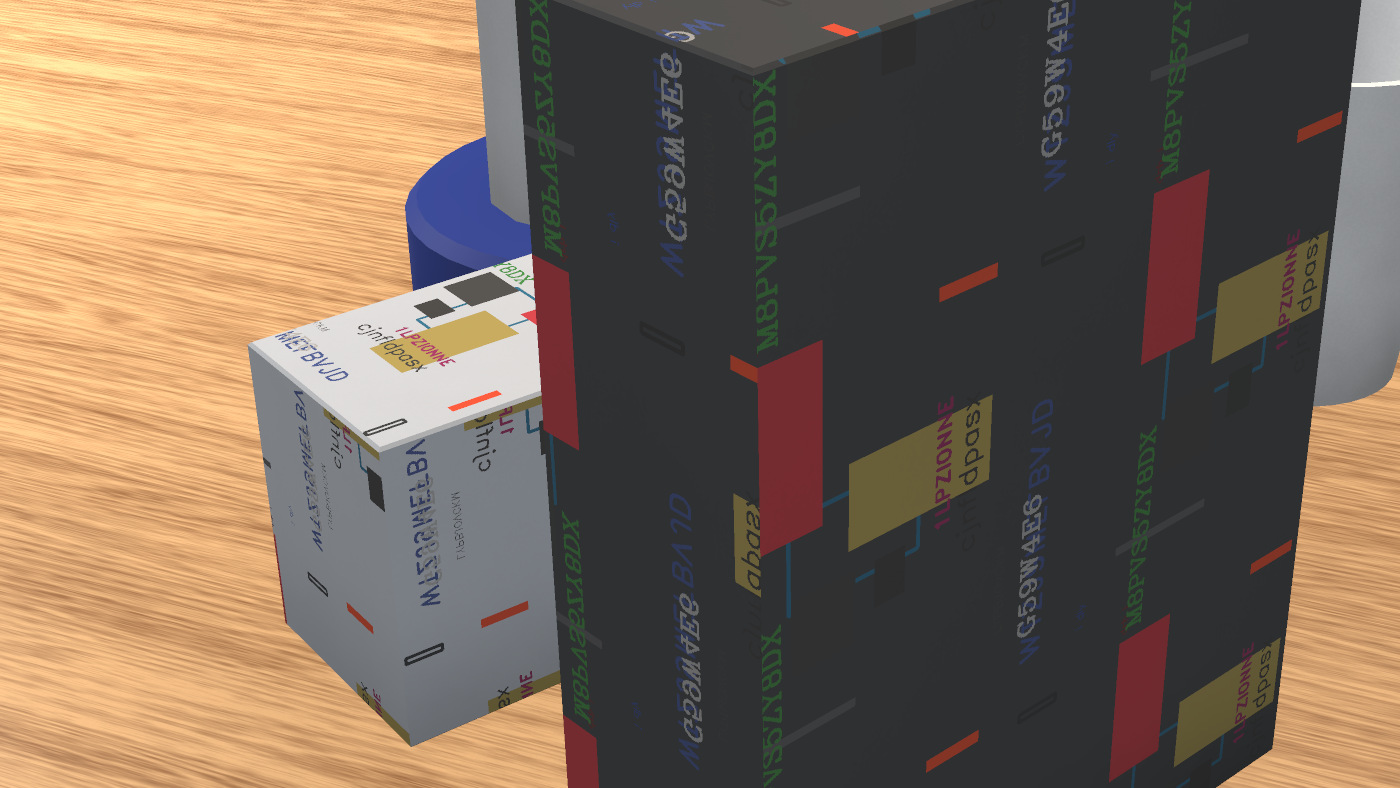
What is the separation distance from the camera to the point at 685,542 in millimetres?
390

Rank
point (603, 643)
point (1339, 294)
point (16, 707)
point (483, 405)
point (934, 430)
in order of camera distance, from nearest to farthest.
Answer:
point (934, 430), point (603, 643), point (483, 405), point (16, 707), point (1339, 294)

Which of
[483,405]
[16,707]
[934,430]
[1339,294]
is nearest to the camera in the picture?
[934,430]

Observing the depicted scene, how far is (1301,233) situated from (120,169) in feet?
1.70

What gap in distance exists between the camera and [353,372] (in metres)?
0.52

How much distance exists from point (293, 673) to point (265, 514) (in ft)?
0.25

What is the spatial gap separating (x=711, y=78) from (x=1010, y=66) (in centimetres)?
5.8

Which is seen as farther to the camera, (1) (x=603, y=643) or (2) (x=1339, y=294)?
(2) (x=1339, y=294)

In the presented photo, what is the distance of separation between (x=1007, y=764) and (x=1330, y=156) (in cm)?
13.6

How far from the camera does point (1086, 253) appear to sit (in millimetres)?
405

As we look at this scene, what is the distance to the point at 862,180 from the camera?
0.36 meters

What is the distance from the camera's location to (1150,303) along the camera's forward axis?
1.393ft

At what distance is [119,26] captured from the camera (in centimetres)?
98.2

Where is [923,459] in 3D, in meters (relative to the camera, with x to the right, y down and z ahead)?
(0.039, 0.011, 0.395)

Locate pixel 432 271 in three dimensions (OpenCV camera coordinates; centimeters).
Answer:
(-8.3, -3.8, 70.5)

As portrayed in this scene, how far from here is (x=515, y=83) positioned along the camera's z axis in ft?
2.24

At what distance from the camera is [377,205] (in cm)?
80.8

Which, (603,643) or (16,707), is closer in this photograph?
(603,643)

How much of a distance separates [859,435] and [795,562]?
24 millimetres

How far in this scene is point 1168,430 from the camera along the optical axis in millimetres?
444

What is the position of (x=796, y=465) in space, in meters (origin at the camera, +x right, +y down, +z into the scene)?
(0.016, 0.012, 0.372)

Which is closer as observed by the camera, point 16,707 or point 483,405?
point 483,405
